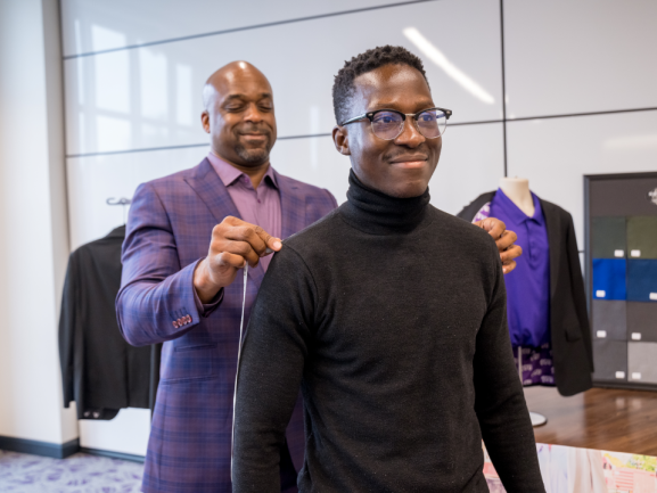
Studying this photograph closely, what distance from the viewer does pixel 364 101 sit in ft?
3.36

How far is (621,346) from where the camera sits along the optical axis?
2478 millimetres

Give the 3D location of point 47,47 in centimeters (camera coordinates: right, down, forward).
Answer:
(-180, -128, 354)

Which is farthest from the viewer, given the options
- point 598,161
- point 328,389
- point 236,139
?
point 598,161

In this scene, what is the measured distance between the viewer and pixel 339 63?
9.91 ft

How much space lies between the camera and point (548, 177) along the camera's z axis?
2631 millimetres

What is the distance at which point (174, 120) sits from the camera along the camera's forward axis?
3398 millimetres

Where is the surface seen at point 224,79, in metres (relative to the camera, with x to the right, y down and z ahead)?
(-0.30, -0.48, 1.60)

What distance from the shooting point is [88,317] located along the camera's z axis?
9.47 feet

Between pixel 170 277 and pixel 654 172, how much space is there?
218 cm

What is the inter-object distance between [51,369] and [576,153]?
334 cm

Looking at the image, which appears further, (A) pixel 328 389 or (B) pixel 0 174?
(B) pixel 0 174

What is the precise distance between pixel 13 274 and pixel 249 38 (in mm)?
2202

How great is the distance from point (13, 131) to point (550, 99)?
328 centimetres

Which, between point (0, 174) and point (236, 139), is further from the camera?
point (0, 174)

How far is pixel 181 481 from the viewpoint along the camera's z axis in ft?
4.69

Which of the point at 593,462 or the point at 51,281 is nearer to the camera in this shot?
the point at 593,462

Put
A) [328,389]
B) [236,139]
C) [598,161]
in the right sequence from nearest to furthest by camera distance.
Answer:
[328,389], [236,139], [598,161]

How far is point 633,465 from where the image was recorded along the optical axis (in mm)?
1654

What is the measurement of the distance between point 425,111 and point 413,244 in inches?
9.8

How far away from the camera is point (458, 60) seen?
9.06ft

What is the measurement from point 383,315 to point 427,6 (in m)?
2.28

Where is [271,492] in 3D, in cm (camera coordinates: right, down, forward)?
(-10, 45, 101)
